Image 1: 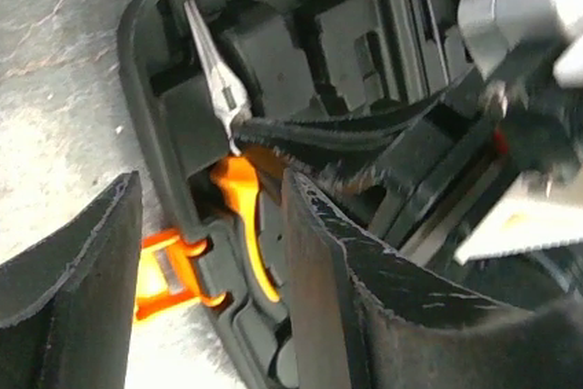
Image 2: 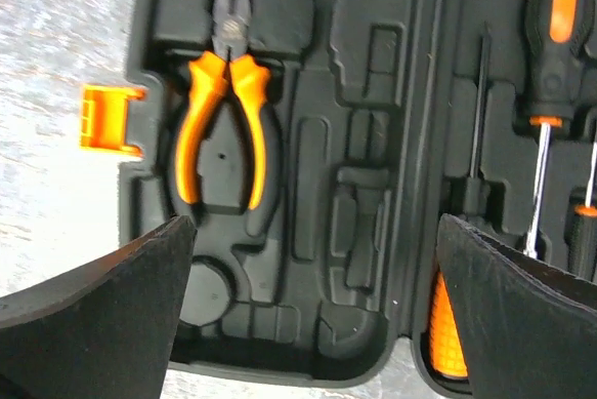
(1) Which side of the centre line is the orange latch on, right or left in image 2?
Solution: Left
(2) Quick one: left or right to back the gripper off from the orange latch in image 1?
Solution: Right
